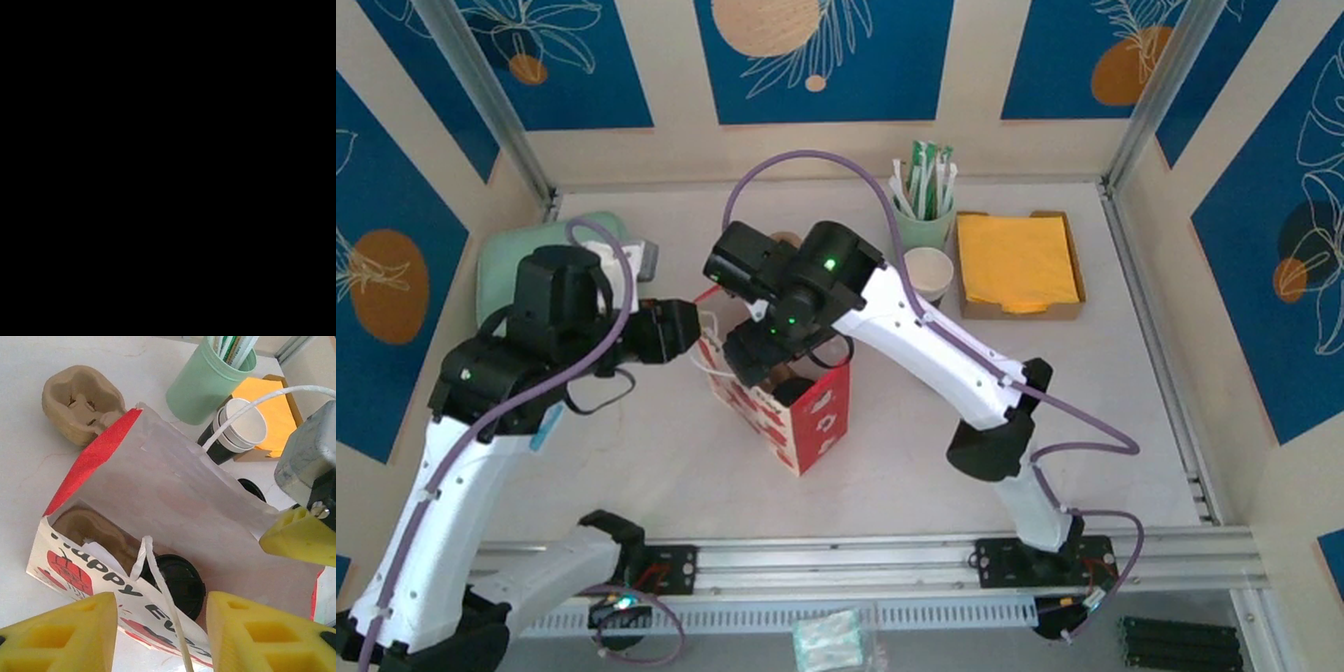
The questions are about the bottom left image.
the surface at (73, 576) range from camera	22 centimeters
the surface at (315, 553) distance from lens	19 centimeters
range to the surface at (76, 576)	22 centimeters
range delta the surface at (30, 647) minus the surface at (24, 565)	-30 centimeters
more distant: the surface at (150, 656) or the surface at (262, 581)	the surface at (150, 656)
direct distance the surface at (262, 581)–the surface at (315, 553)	11 centimeters
